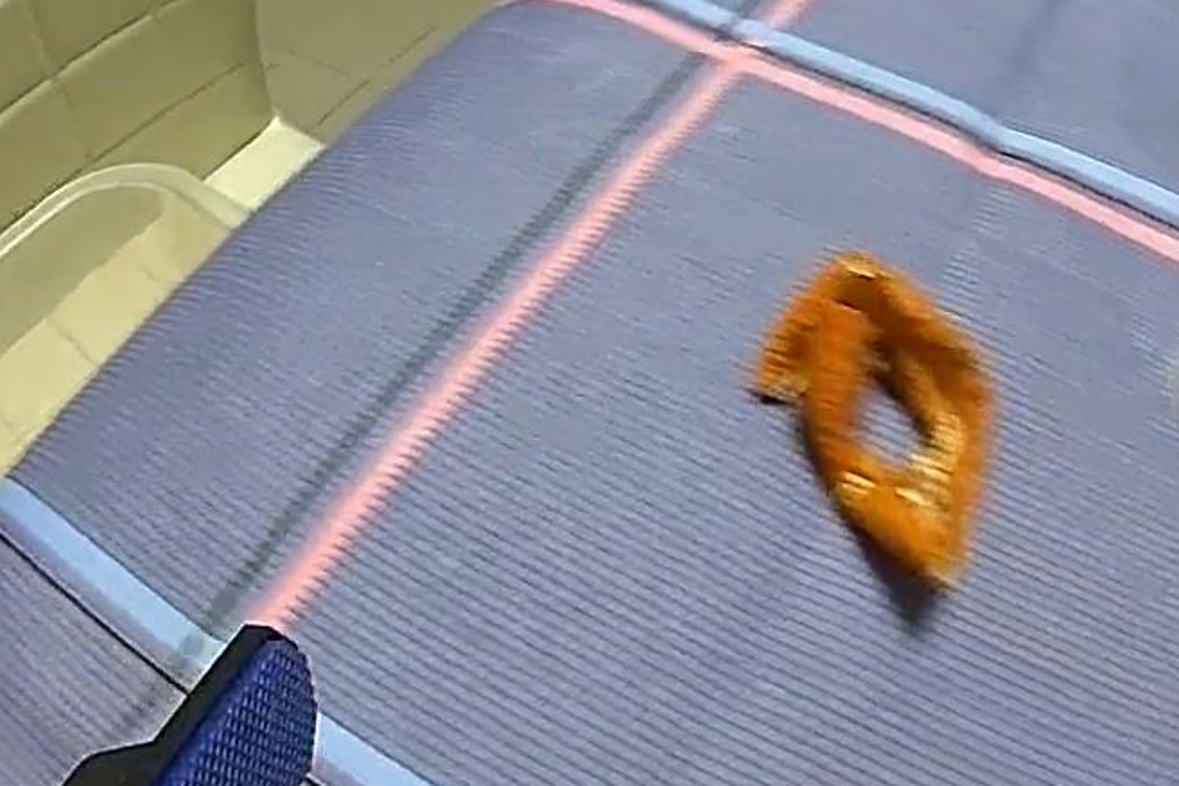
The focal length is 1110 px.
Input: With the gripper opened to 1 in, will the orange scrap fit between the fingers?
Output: No.
